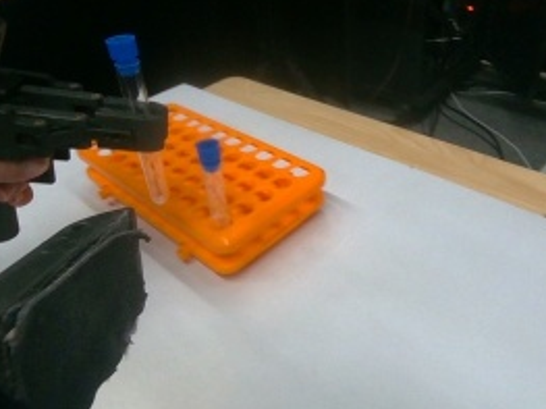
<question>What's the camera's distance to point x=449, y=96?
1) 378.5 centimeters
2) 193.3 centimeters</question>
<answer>2) 193.3 centimeters</answer>
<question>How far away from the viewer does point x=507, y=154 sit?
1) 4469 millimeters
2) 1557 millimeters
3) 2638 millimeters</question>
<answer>2) 1557 millimeters</answer>
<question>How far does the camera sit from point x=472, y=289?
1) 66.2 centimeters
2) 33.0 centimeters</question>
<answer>2) 33.0 centimeters</answer>
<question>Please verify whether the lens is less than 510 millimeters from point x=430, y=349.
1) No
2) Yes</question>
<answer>2) Yes</answer>
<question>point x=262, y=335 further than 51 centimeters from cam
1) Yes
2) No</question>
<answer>2) No</answer>
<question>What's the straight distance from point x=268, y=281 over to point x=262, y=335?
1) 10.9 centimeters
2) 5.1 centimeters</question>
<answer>2) 5.1 centimeters</answer>
